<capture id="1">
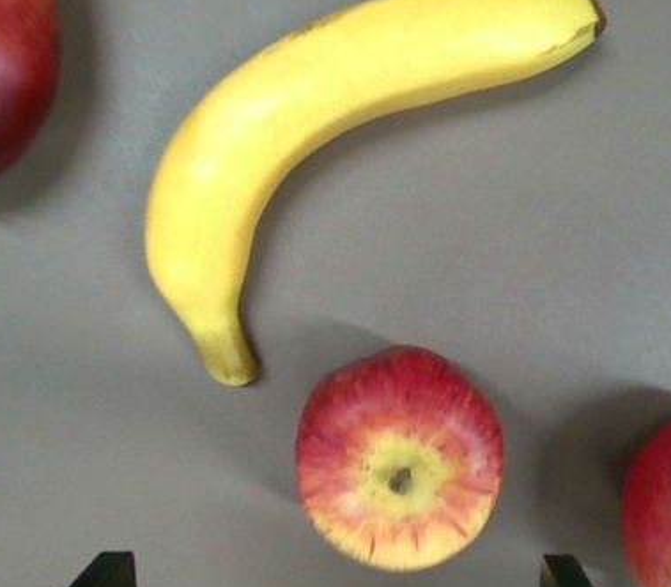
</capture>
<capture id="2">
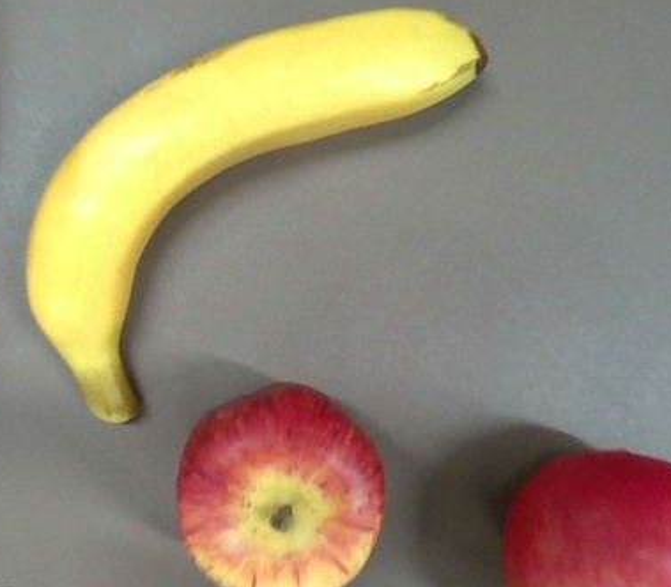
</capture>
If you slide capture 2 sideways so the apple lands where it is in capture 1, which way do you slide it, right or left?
Right.
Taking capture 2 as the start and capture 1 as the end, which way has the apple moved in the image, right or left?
Right.
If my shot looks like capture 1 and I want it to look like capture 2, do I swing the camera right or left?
Right.
